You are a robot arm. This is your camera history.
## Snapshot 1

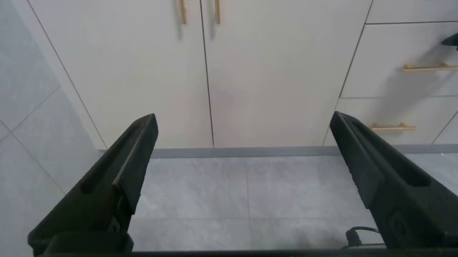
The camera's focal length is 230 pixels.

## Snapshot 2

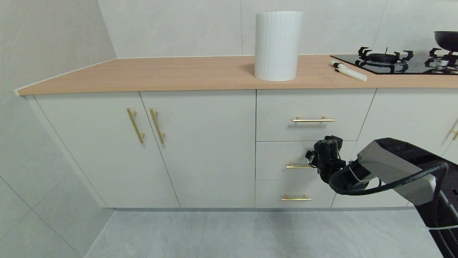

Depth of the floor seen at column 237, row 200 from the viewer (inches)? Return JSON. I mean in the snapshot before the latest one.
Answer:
{"estimate_in": 32.3}
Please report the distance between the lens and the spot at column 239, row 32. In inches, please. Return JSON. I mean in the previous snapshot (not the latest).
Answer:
{"estimate_in": 22.5}
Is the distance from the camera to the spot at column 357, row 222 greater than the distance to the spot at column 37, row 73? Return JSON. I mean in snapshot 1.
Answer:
{"estimate": true}
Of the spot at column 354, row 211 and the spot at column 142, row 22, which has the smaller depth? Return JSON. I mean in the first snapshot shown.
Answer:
{"estimate": "spot at column 142, row 22"}
